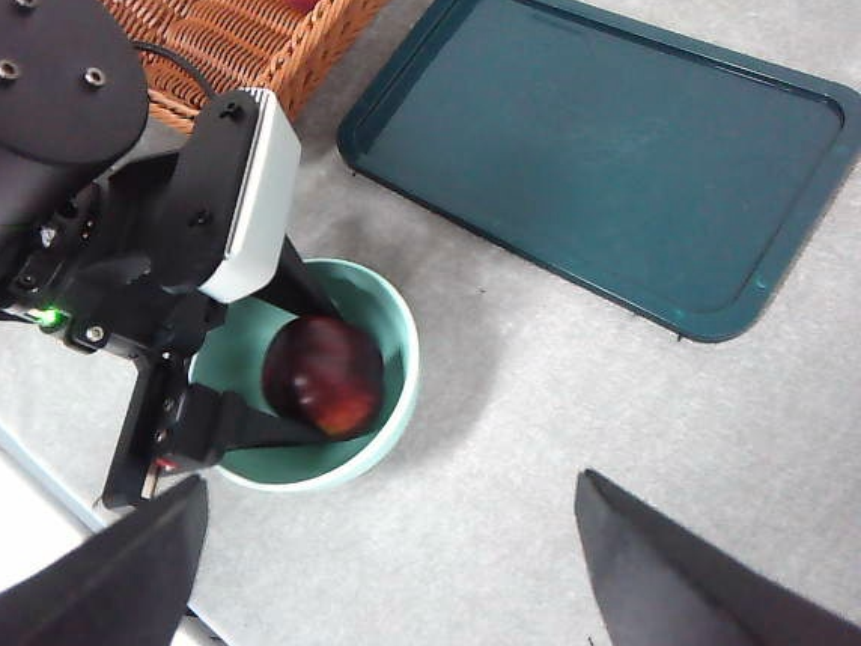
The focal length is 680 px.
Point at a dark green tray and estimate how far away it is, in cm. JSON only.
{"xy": [607, 151], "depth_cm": 38.7}
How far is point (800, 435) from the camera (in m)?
0.31
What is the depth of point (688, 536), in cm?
9.5
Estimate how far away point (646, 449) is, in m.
0.33
